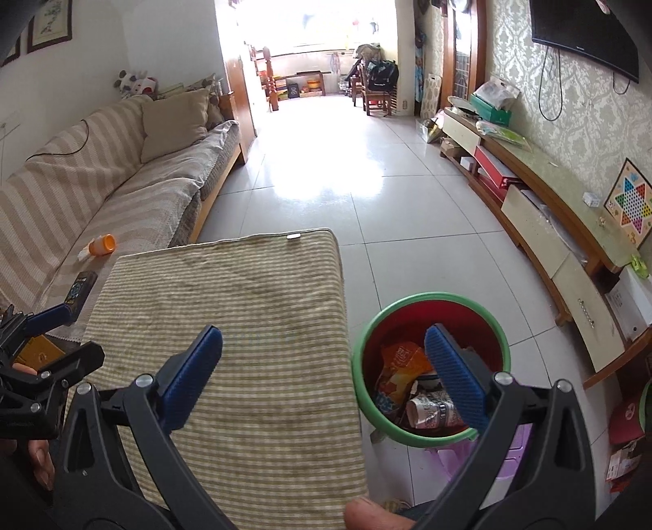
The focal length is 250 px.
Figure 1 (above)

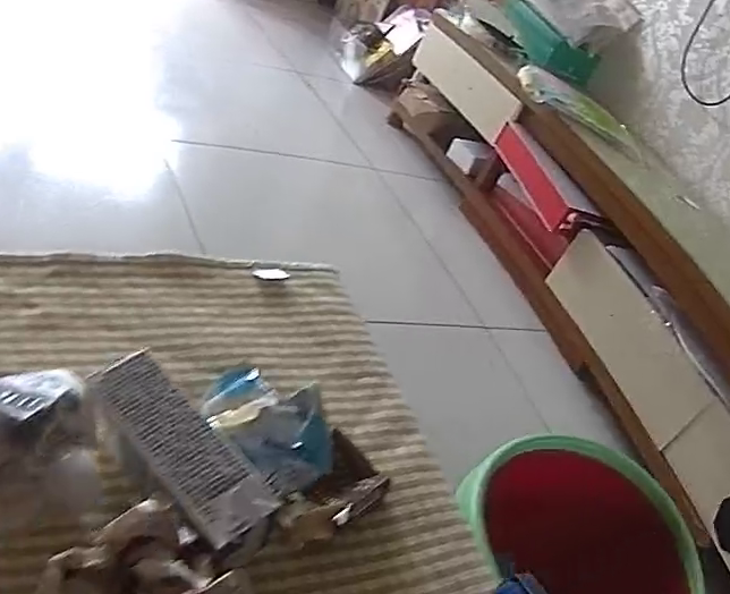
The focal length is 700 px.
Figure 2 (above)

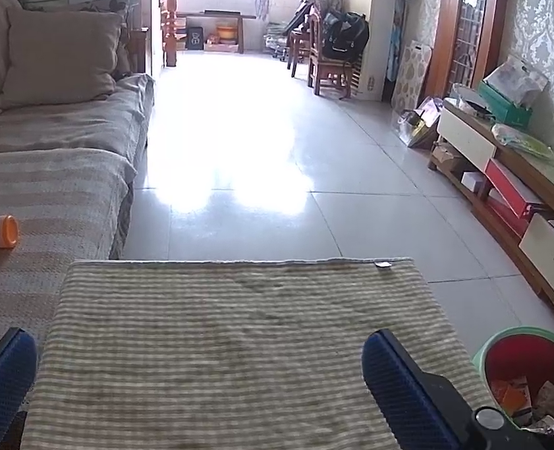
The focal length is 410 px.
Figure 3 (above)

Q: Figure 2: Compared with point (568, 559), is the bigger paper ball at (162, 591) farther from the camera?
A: no
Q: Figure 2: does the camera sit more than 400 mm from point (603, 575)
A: yes
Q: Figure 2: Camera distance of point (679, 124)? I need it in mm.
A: 1752 mm, roughly.
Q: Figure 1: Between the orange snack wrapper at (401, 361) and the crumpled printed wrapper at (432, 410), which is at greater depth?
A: The orange snack wrapper is the more distant one.
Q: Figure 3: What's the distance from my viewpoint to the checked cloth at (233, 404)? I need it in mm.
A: The checked cloth at (233, 404) sits about 406 mm away.
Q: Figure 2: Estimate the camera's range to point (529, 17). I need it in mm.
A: 1969 mm.
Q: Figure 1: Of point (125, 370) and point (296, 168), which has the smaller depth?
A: Point (125, 370) is nearer the lens.
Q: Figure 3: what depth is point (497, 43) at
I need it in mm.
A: It's 1957 mm away.
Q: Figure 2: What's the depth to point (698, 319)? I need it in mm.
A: Point (698, 319) sits about 1278 mm away.
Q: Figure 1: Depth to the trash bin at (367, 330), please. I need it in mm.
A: I'd estimate 362 mm.
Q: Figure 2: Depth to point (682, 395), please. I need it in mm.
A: Around 1290 mm.
